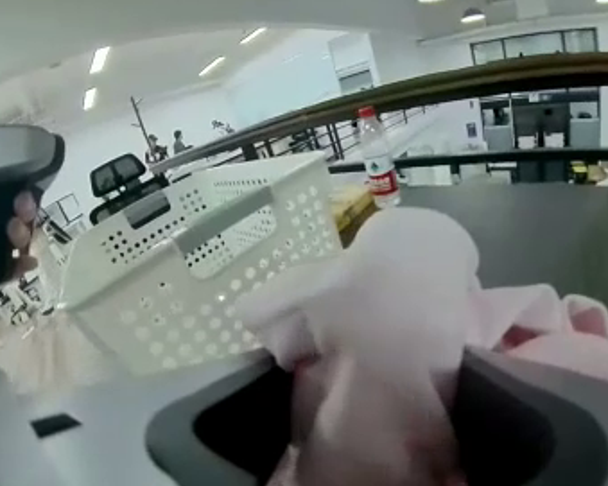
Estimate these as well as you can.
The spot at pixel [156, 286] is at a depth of 17.5 cm.
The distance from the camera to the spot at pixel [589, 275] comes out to 22.4 cm.
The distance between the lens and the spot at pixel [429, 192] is 59.7 cm.
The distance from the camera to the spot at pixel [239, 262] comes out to 21.3 cm.
